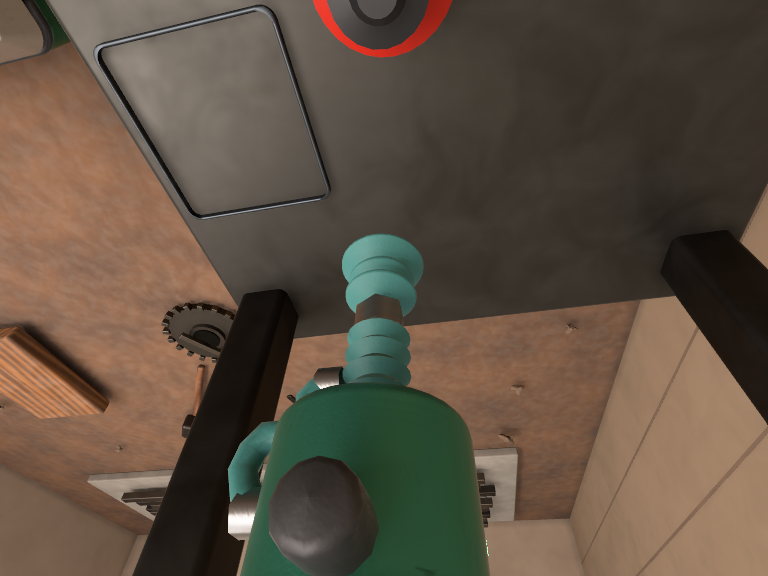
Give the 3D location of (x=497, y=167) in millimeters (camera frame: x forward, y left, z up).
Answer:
(326, -91, 96)

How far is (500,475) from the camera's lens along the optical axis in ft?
8.368

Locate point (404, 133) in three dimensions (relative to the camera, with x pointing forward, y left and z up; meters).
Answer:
(0.309, -0.016, 0.117)

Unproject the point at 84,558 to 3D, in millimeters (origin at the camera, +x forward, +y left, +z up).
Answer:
(3228, 2374, -2144)

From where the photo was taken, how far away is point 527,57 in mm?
272

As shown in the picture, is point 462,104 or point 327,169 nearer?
point 462,104

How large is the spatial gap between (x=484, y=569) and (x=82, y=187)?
1600 mm

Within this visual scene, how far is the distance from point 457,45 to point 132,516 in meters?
4.342

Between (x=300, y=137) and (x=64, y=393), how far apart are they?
2.243 metres

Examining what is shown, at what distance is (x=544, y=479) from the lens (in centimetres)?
270.7

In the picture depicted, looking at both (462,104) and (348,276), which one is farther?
(462,104)

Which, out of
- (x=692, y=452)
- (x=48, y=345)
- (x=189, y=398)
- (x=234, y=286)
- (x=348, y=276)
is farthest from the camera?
(x=189, y=398)

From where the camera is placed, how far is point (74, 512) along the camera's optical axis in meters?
3.195

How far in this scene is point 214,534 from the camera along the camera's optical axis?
261 millimetres

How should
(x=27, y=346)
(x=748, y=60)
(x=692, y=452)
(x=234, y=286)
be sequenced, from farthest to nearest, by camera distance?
1. (x=27, y=346)
2. (x=692, y=452)
3. (x=234, y=286)
4. (x=748, y=60)

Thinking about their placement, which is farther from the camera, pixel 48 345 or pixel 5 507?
pixel 5 507

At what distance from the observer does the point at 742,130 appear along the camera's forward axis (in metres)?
0.301

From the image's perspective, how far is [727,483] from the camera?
3.828 feet

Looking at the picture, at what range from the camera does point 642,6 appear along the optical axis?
0.824ft

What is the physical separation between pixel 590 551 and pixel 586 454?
80.2 centimetres

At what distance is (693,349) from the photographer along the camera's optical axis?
124.9cm

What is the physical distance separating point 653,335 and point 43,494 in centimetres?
401.4

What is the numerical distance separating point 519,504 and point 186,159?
11.143 feet
